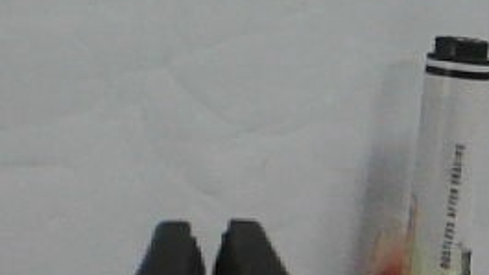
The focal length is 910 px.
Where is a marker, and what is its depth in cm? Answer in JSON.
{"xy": [458, 69], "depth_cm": 20.9}
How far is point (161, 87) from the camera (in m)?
0.197
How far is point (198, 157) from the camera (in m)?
0.204
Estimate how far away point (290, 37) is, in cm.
21.0
